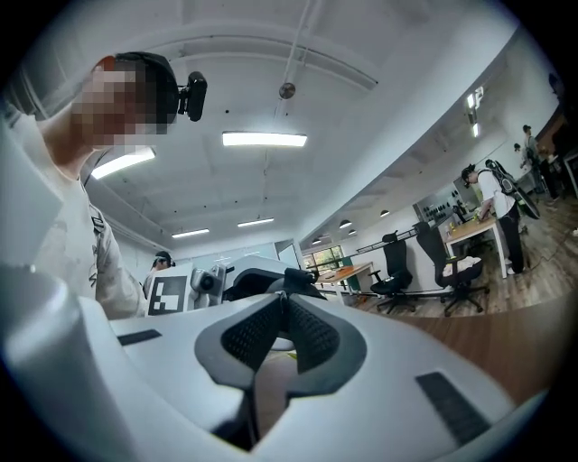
<question>Estimate how far from the lens the surface at (349, 174) is. (Unit: feet) Leave out the unit.</question>
<answer>9</answer>
<question>Estimate how far from the lens the surface at (339, 201) is. (Unit: feet) Leave out the unit.</question>
<answer>10</answer>
<question>Estimate how far from the lens the surface at (200, 186) is. (Unit: feet) Leave out the unit.</question>
<answer>10</answer>
<question>Estimate how far from the lens the surface at (290, 105) is. (Unit: feet) Leave out the unit.</question>
<answer>6</answer>
<question>Estimate how far from the lens the surface at (203, 144) is. (Unit: feet) Leave out the unit.</question>
<answer>7</answer>
<question>Estimate how far from the lens the surface at (327, 134) is. (Unit: feet) Leave out the unit.</question>
<answer>9</answer>
<question>depth of the surface at (174, 170)
(Unit: feet) Leave out the unit.</question>
<answer>8</answer>
<question>If I drew a straight line from the surface at (290, 105) to the surface at (349, 174), how long would it be? (Unit: feet) Leave out the unit.</question>
<answer>6</answer>
